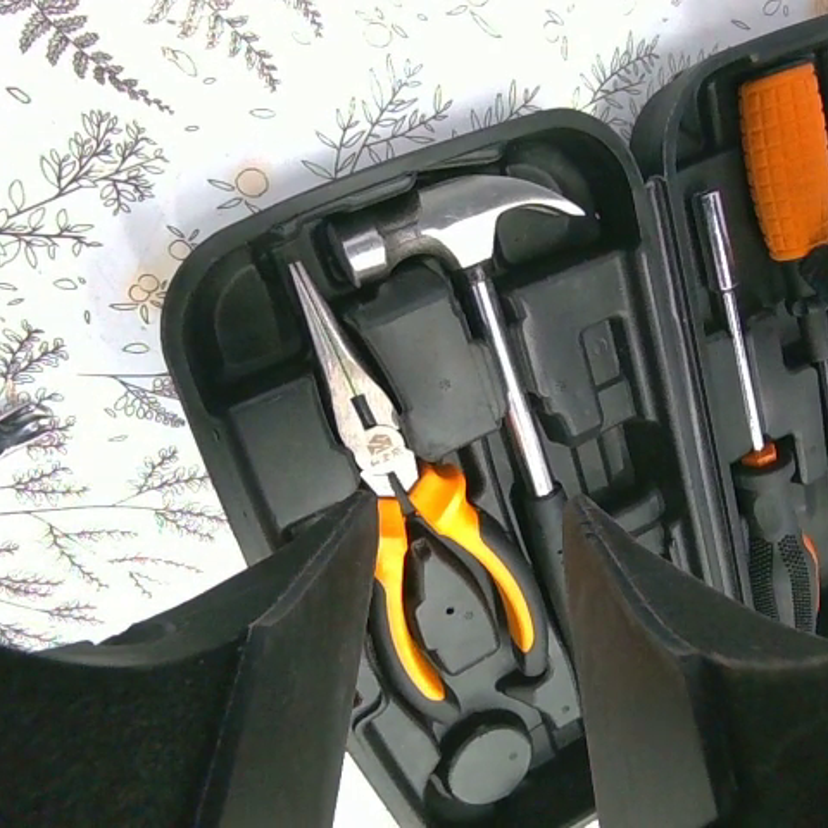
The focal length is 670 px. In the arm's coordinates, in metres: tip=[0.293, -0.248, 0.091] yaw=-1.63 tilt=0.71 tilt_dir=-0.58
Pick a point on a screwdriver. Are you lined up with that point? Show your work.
Screwdriver: pixel (784, 578)
Going straight down, the gripper lands at: (394, 438)
Offset right in the picture ≈ 0.154 m
Offset up in the picture ≈ -0.073 m
Picture right, in the arm's axes = (cos(yaw), sin(yaw)) = (cos(-1.63), sin(-1.63)) = (-0.059, -0.998)
Picture up, in the arm's axes = (-sin(yaw), cos(yaw)) = (0.998, -0.059)
Move = offset right · picture right + offset up · picture up = 0.154 · (-0.059, -0.998) + (-0.073) · (0.998, -0.059) = (-0.082, -0.149) m
New position = tip + move = (0.293, -0.248) + (-0.082, -0.149) = (0.211, -0.397) m
Distance to move = √((-0.082)² + (-0.149)²) = 0.170 m
Lined up (within 0.02 m)? 0.170 ≥ 0.02, so no
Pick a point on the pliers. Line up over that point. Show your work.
Pliers: pixel (432, 490)
Going straight down, the gripper lands at: (394, 438)
Offset right in the picture ≈ 0.011 m
Offset up in the picture ≈ -0.017 m
Picture right, in the arm's axes = (cos(yaw), sin(yaw)) = (cos(-1.63), sin(-1.63)) = (-0.059, -0.998)
Picture up, in the arm's axes = (-sin(yaw), cos(yaw)) = (0.998, -0.059)
Move = offset right · picture right + offset up · picture up = 0.011 · (-0.059, -0.998) + (-0.017) · (0.998, -0.059) = (-0.018, -0.010) m
New position = tip + move = (0.293, -0.248) + (-0.018, -0.010) = (0.275, -0.258) m
Distance to move = √((-0.018)² + (-0.010)²) = 0.021 m
Lined up to begin with (within 0.02 m)? 0.021 ≥ 0.02, so no
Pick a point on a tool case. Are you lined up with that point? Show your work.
Tool case: pixel (620, 337)
Going straight down, the gripper lands at: (394, 438)
Offset right in the picture ≈ 0.076 m
Offset up in the picture ≈ 0.027 m
Picture right, in the arm's axes = (cos(yaw), sin(yaw)) = (cos(-1.63), sin(-1.63)) = (-0.059, -0.998)
Picture up, in the arm's axes = (-sin(yaw), cos(yaw)) = (0.998, -0.059)
Move = offset right · picture right + offset up · picture up = 0.076 · (-0.059, -0.998) + 0.027 · (0.998, -0.059) = (0.022, -0.077) m
New position = tip + move = (0.293, -0.248) + (0.022, -0.077) = (0.315, -0.325) m
Distance to move = √(0.022² + (-0.077)²) = 0.080 m
Lined up (within 0.02 m)? 0.080 ≥ 0.02, so no
